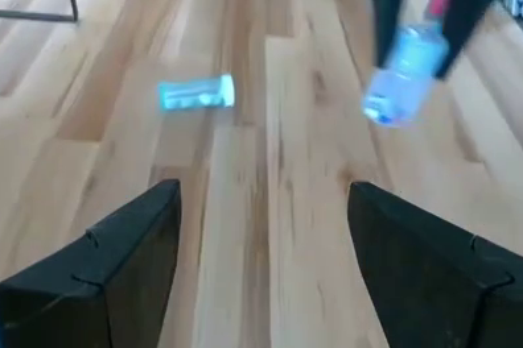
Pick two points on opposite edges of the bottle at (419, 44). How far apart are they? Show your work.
Physical span ~ 3.5 cm
Edges: (396, 32), (444, 57)
Span in pixels = sqrt((444 - 396)**2 + (57 - 32)**2) = 54 px
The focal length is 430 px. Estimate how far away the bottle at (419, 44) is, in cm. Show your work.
Distance from the camera = focal length * physical span / span in pixels = 430 * 3.5 / 54 = 27.9 cm
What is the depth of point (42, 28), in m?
0.45
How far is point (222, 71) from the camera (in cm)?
41.5
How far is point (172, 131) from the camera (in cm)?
35.2
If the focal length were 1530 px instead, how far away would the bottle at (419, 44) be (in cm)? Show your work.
Distance from the camera = focal length * physical span / span in pixels = 1530 * 3.5 / 54 = 99.2 cm
